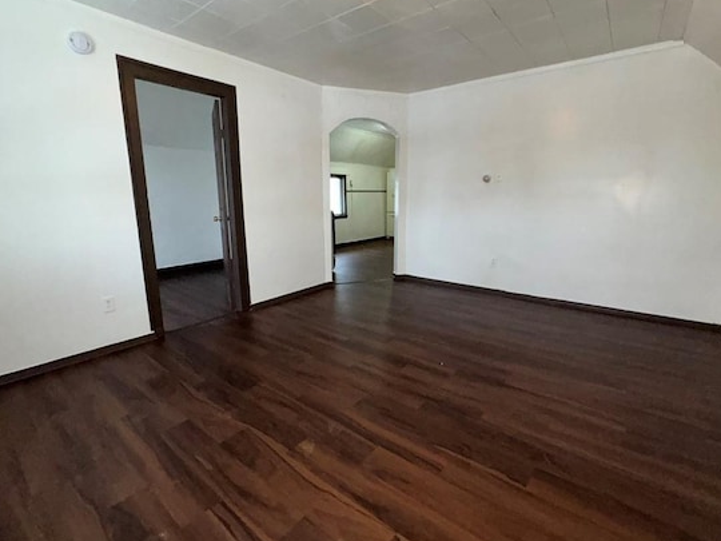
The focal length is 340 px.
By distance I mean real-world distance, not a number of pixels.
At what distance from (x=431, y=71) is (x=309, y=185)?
189 cm

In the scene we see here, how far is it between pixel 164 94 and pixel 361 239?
5553 millimetres

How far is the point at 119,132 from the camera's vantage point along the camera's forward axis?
105 inches

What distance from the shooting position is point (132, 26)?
8.58 feet

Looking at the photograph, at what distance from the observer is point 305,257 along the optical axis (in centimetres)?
433

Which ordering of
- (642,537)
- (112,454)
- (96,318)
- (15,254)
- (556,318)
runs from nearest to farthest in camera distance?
(642,537) < (112,454) < (15,254) < (96,318) < (556,318)

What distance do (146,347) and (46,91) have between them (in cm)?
196

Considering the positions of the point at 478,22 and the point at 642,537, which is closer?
the point at 642,537

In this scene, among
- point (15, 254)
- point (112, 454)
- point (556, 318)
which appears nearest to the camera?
point (112, 454)

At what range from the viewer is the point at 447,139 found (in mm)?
4283

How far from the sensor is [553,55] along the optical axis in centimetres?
311

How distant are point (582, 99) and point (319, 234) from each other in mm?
3265

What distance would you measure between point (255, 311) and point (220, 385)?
1.47 m

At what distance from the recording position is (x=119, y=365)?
2.65m

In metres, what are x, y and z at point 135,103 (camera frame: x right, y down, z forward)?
(-1.77, -1.32, 2.72)

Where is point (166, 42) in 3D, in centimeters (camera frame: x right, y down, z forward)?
(-160, -190, 282)

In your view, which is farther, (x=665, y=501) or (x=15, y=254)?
(x=15, y=254)

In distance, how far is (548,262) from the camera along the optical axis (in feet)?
12.3

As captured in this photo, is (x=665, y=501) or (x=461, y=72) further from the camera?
(x=461, y=72)

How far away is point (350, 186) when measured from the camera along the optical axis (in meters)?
8.31

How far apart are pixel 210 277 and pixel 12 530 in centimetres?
402

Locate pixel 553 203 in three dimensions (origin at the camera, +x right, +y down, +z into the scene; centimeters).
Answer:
(213, -74, 362)

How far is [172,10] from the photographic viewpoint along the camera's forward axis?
2418 millimetres
